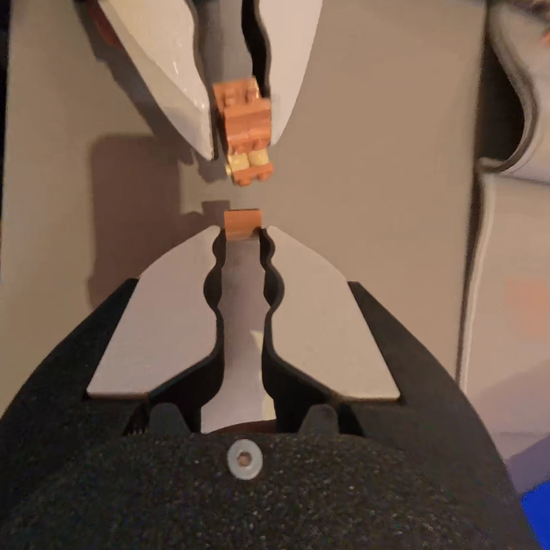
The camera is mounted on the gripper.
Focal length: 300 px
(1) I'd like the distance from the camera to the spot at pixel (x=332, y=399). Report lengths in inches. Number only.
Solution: 2.6
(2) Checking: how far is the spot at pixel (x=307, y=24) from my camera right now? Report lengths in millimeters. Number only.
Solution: 96
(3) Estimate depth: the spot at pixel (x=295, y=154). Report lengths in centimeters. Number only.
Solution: 19.0
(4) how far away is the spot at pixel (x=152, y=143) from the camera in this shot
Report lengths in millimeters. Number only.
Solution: 164
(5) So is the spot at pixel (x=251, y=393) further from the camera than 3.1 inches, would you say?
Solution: Yes
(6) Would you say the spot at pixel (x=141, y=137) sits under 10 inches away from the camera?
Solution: Yes
